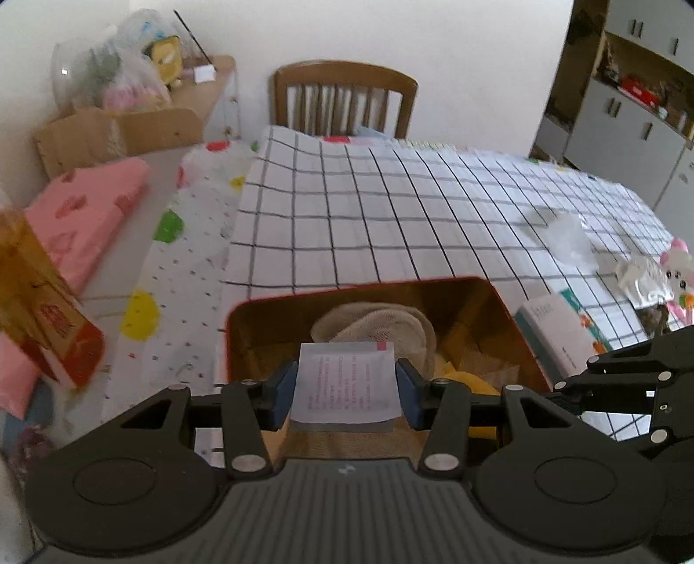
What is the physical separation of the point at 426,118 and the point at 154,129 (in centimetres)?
102.1

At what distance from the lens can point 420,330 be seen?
0.657 ft

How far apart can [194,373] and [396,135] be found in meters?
1.00

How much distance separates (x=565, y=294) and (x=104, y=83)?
0.76m

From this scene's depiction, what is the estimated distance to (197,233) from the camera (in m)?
0.32

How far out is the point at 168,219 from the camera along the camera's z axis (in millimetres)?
330

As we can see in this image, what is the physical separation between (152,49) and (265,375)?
777 mm

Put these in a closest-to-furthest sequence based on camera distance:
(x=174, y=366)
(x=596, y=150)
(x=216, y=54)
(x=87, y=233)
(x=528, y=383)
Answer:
(x=528, y=383), (x=174, y=366), (x=87, y=233), (x=216, y=54), (x=596, y=150)

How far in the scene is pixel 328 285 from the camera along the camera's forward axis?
29.2cm

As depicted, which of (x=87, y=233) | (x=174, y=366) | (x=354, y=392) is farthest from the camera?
(x=87, y=233)

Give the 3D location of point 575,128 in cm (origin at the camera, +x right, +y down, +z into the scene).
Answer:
(190.6, -129.4, 203.1)

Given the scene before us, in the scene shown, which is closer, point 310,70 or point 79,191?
point 79,191

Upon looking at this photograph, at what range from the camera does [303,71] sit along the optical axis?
0.86m

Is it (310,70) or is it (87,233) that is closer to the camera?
(87,233)

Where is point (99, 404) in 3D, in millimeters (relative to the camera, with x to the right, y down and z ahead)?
(-192, 94, 188)

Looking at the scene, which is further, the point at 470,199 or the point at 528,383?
the point at 470,199

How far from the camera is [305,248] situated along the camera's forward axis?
31.9 cm

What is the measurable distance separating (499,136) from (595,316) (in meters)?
1.23

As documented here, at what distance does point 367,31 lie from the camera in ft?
2.81

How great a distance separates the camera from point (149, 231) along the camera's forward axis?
1.040ft

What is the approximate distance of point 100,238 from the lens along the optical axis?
0.946ft

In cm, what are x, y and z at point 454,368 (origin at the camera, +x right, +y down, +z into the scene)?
(8.4, 6.7, 24.2)

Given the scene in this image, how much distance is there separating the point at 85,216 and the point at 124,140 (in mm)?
194
